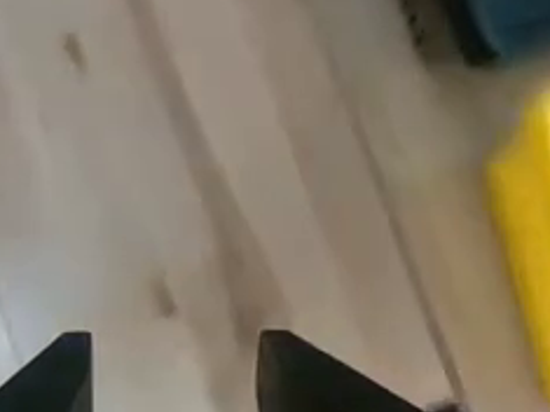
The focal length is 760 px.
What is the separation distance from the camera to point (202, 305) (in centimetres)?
40.6

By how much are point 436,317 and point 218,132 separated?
6.00 inches

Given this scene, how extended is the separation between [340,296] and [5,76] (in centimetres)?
21.5

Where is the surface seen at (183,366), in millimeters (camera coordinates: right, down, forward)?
(-49, 84, 400)

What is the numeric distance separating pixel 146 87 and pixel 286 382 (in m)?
0.34

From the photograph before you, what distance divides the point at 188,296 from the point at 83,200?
0.249 feet

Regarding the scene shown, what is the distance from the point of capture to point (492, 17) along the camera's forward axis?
443 millimetres

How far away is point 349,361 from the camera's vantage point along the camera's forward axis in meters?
0.42

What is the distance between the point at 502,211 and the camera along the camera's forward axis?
443 mm

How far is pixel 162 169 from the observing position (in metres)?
0.41

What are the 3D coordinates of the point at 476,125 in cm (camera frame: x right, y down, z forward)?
(10.5, -4.3, 44.7)

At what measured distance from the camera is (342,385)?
9.0 centimetres

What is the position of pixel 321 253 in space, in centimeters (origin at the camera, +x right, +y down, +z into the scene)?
(2.3, 2.6, 42.2)

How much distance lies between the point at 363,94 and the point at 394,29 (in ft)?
0.13

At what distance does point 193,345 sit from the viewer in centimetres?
40.2

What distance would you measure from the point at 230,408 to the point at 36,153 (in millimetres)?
170

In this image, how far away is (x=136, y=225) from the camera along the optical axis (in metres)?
0.40

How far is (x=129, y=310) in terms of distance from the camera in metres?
0.40
